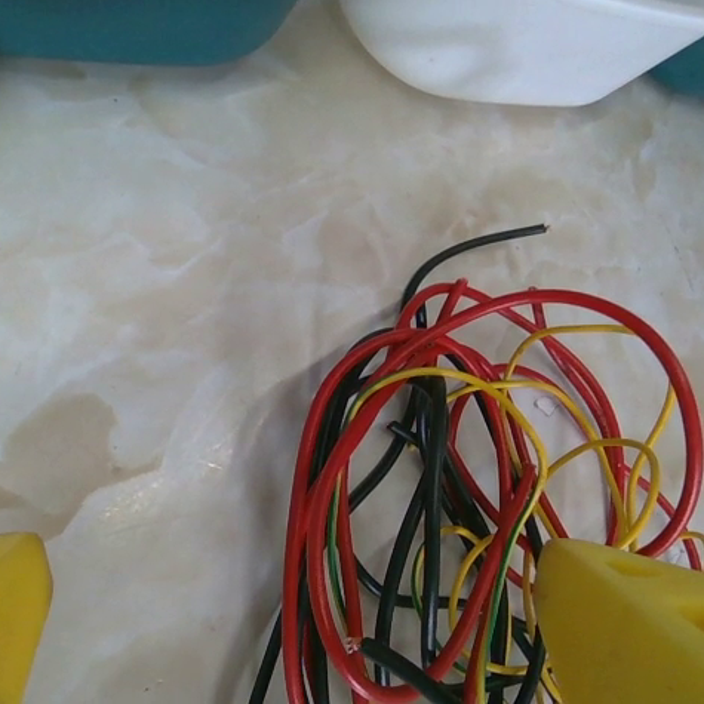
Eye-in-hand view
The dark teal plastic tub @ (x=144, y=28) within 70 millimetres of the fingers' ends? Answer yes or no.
No.

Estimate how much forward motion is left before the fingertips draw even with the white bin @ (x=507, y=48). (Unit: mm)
139

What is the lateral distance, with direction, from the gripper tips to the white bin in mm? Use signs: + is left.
-68

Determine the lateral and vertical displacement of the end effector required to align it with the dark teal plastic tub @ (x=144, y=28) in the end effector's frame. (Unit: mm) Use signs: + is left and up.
38, 81

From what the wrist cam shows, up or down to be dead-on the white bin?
up

